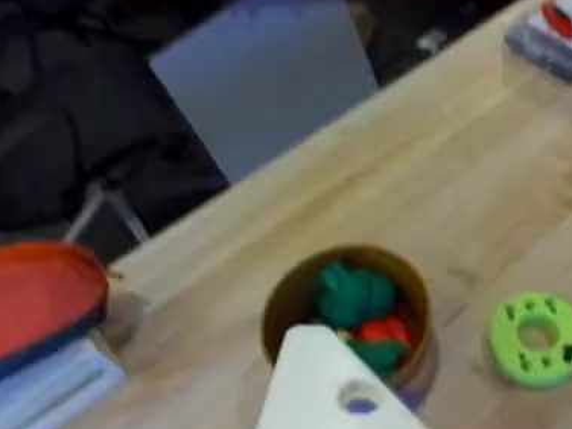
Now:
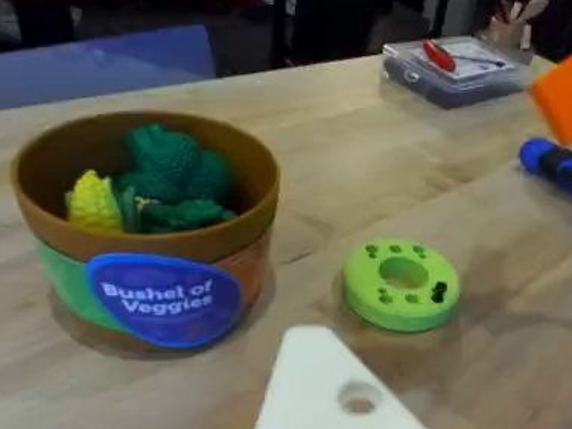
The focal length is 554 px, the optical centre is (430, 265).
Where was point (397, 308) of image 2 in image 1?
[536, 372]
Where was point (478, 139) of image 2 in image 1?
out of view
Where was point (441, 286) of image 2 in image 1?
[570, 349]
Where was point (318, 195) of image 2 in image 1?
[461, 240]
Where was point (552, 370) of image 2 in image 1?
out of view
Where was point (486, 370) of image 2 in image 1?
out of view
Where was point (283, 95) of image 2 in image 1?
[416, 112]
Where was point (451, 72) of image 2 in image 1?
out of view
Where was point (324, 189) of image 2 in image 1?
[465, 231]
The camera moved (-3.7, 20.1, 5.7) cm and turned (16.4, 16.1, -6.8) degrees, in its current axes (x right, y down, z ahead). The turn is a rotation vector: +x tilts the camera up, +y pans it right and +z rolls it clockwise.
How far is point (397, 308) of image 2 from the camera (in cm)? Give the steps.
Same point in image 1: (536, 372)
Lens distortion: small
With the camera's turn undone = (536, 372) rotated by (-16.4, -16.1, 6.8) degrees = (356, 553)
Shift in y = 553 − 308 = 245 px
Pixels from centre = 553 − 265 = 288 px
Depth = (focal length × move down − pixels from centre × move ahead) ÷ shift = (554 × 20.1 − 288 × 5.7) ÷ 245 = (11135.4 − 1641.6) ÷ 245 = 9493.8 ÷ 245 = 38.8 cm
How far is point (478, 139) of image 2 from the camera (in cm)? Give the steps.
Same point in image 1: out of view, so can't triangulate
Estimated depth ≈ 68.8 cm
